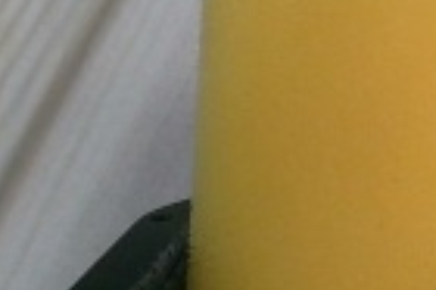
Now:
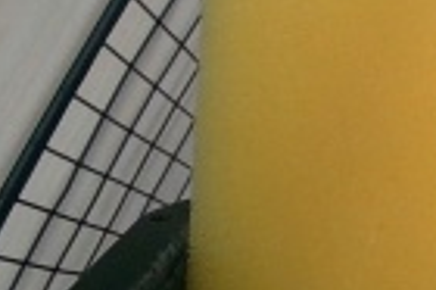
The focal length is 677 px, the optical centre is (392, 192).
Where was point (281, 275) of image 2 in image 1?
moved
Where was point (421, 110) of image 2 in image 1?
moved
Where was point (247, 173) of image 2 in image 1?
moved
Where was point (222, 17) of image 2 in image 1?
moved
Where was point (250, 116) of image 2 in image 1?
moved
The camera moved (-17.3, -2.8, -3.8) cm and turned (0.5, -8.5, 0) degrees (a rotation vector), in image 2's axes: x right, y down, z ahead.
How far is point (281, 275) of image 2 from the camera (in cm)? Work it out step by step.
Match in image 1: it moved, so can't triangulate
Estimated depth ≈ 7.8 cm
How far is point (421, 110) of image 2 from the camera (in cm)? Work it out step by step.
Match in image 1: it moved, so can't triangulate
Estimated depth ≈ 8.0 cm
